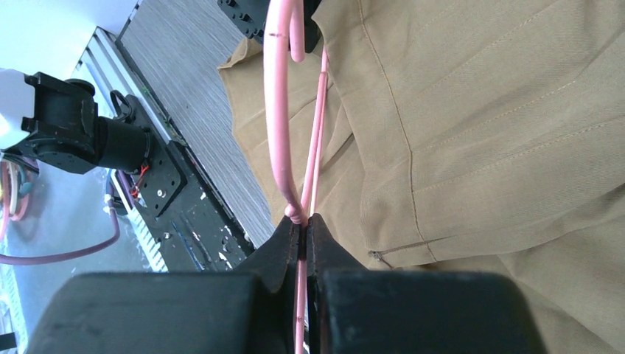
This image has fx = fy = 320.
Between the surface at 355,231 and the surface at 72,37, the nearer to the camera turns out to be the surface at 355,231.
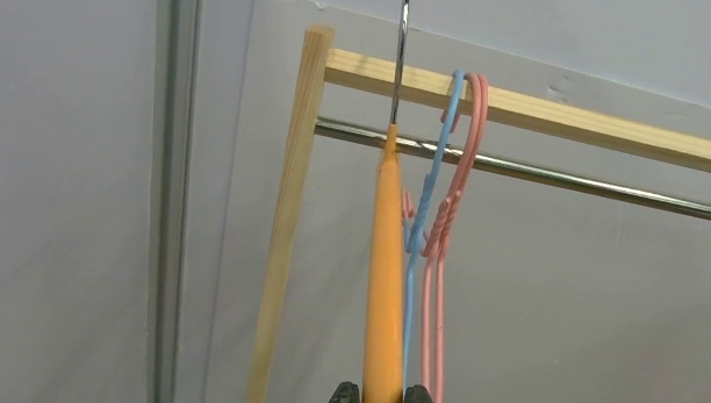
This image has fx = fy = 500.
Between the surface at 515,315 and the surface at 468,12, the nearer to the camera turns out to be the surface at 468,12.
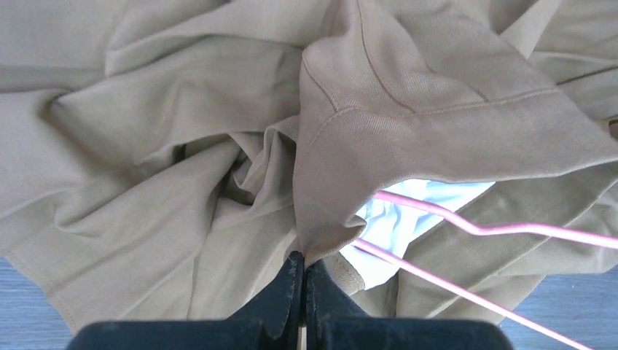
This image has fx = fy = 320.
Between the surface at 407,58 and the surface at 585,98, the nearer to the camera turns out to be the surface at 407,58.
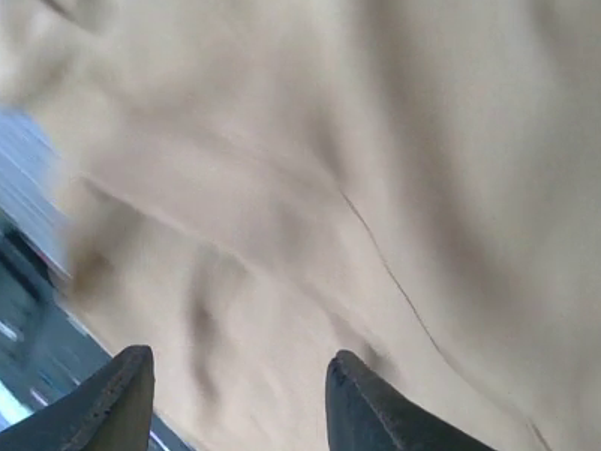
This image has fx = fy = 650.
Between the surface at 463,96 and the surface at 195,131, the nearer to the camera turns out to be the surface at 463,96.
